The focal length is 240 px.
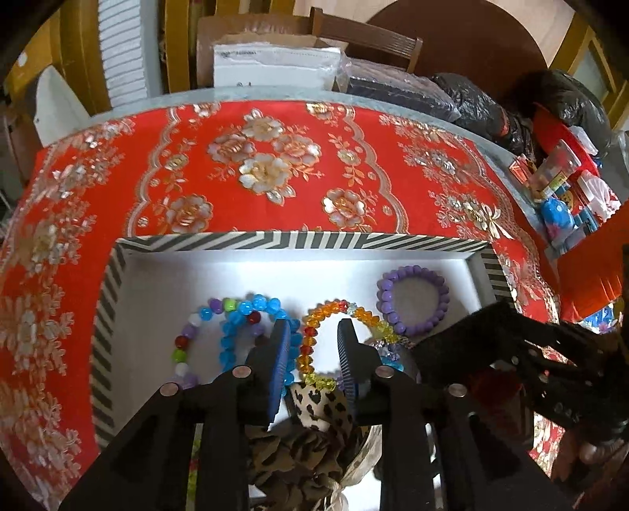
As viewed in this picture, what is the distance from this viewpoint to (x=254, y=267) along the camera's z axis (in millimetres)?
174

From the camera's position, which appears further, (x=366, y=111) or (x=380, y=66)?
(x=380, y=66)

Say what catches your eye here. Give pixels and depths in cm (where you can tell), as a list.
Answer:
- rainbow crystal bracelet (326, 306)
- red tablecloth (274, 157): 24.1 cm
- blue toy (554, 212)
- blue bead bracelet (259, 302)
- mixed-colour bead bracelet (184, 338)
- striped box (274, 240): 15.7 cm

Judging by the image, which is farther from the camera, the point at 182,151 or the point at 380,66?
the point at 380,66

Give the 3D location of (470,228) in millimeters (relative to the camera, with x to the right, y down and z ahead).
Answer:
(195, -44, 256)

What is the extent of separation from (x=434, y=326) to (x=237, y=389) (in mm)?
168

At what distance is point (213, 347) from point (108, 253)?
13.2 centimetres

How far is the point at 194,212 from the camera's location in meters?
0.190

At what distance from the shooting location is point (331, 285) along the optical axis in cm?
17.9

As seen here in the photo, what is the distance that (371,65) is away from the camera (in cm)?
46.3

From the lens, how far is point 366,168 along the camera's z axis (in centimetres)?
26.2

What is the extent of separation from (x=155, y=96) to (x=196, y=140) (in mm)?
820

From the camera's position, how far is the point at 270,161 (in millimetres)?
236

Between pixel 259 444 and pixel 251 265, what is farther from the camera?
pixel 251 265

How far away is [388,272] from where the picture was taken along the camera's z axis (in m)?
0.194

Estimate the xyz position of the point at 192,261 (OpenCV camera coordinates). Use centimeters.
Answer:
(-9.0, -0.2, 16.1)

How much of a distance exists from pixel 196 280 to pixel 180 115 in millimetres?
256

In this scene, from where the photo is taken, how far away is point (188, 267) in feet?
0.529
